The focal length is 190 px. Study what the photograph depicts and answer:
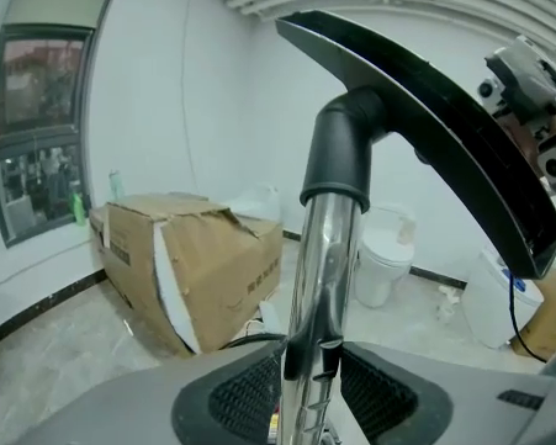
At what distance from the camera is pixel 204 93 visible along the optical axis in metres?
1.589

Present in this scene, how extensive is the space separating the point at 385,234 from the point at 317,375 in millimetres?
1276

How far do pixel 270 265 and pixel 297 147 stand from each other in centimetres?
124.5

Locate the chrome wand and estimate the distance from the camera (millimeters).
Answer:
(321, 260), 97 millimeters

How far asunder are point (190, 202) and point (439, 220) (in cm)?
181.8

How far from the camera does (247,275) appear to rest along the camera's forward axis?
88.7 centimetres

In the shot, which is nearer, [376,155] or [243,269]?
[243,269]

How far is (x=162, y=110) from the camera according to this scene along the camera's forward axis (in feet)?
4.414

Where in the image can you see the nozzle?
(444, 123)

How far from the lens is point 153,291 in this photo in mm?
521

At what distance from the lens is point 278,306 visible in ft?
3.564

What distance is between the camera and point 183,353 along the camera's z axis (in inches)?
26.61

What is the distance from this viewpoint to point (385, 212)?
1292 millimetres

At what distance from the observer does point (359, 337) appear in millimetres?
855

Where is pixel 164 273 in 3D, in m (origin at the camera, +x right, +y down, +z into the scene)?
(-0.356, 0.145, 0.535)

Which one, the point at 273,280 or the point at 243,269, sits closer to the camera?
the point at 243,269

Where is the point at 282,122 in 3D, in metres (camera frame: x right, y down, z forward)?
(0.026, -1.010, 1.816)

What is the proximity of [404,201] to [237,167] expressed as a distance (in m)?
1.773

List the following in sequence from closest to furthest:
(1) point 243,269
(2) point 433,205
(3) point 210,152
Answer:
(1) point 243,269 → (2) point 433,205 → (3) point 210,152
